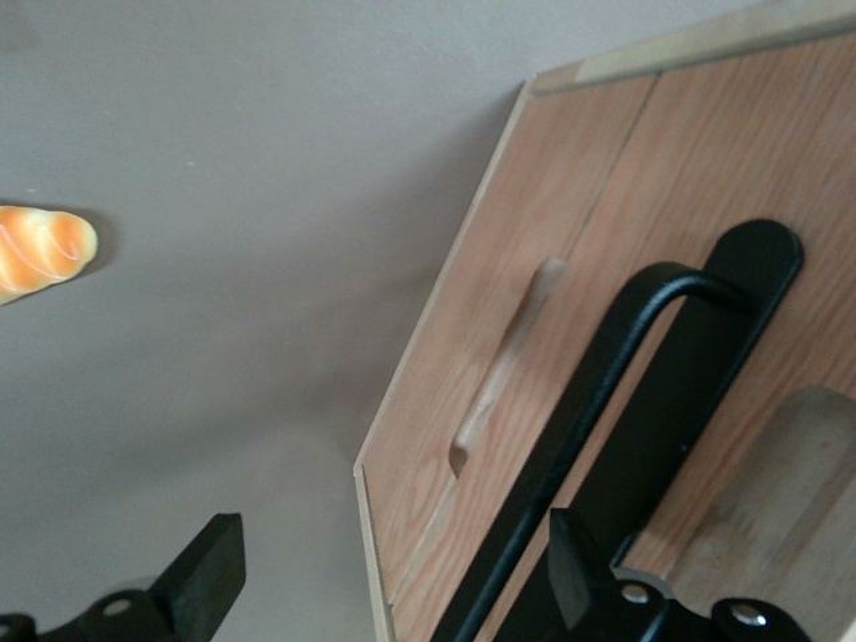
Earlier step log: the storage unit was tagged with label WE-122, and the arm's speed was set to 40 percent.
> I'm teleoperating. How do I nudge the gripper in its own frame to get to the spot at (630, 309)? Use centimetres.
5.7 centimeters to the right, 6.3 centimeters up and 3.7 centimeters back to get there.
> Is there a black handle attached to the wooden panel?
Yes, there is
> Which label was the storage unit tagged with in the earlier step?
The storage unit was tagged with label WE-122.
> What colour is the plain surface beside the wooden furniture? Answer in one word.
Grey
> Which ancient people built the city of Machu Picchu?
The Inca
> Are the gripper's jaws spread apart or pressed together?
Spread apart
